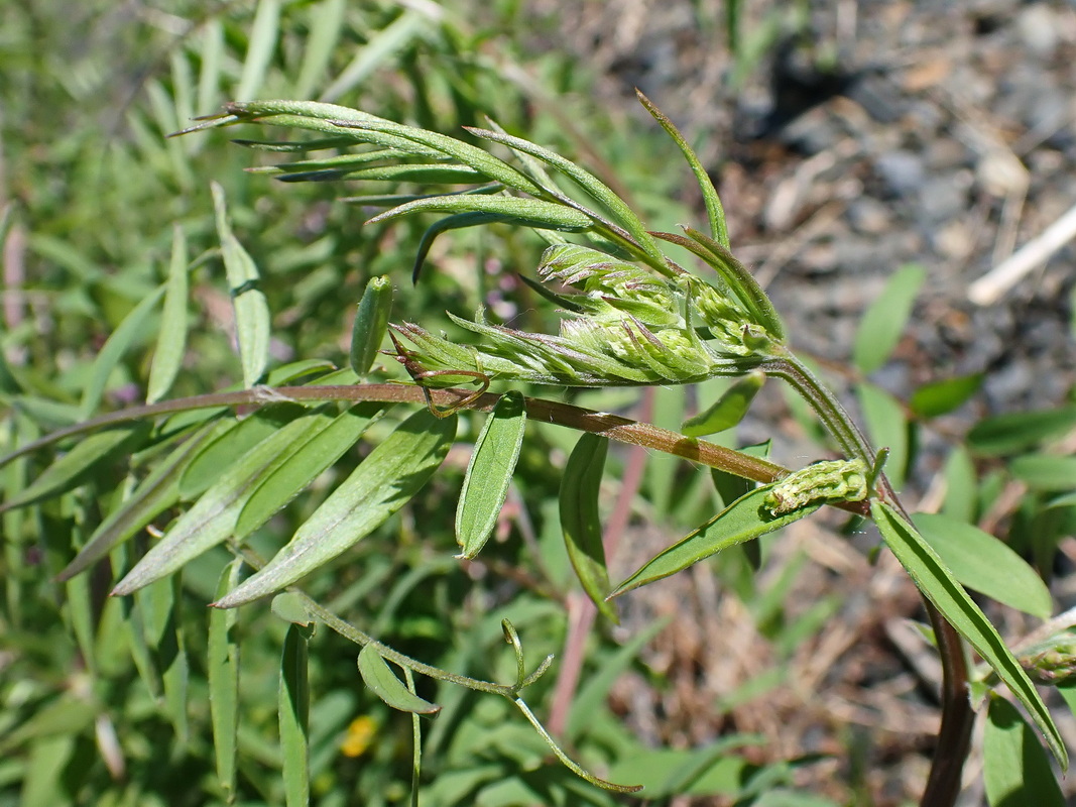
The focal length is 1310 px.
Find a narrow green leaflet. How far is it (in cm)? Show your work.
Pixel: (963, 615)
Edges: (875, 499), (1066, 767)
Apparent span = √((1066 - 875)² + (767 - 499)²) = 329 px
Real span ≈ 2.8 cm
Distance from the camera = focal length × real span / apparent span = 1310 × 2.8 / 329 = 11.1 cm
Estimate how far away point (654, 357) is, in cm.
10.8
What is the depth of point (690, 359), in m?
0.110
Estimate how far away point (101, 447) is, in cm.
14.1
